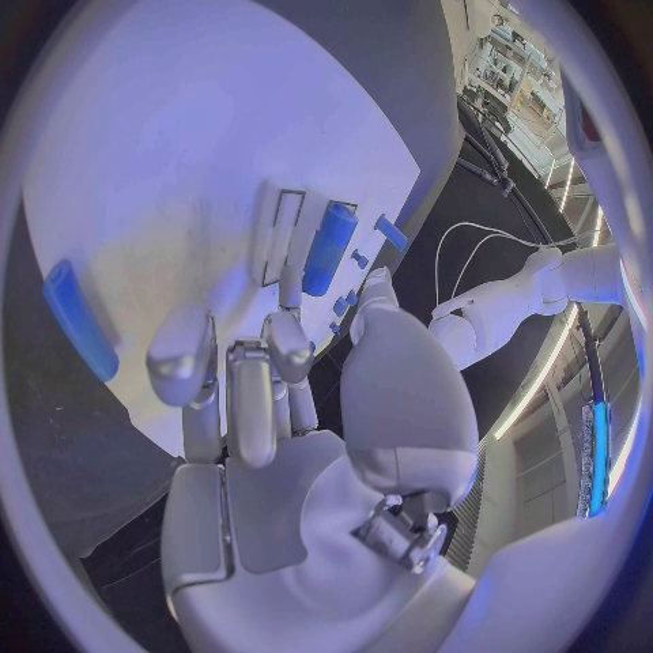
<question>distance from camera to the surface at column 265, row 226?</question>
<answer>10.3cm from the camera.</answer>
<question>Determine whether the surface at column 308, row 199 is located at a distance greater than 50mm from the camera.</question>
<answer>Yes.</answer>
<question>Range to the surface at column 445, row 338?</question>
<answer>About 27.4cm.</answer>
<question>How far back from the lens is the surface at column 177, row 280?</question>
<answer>It's 7.7cm away.</answer>
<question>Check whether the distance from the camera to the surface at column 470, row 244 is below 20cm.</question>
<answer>No.</answer>
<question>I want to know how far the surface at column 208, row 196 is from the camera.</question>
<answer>Looks like 6.7cm.</answer>
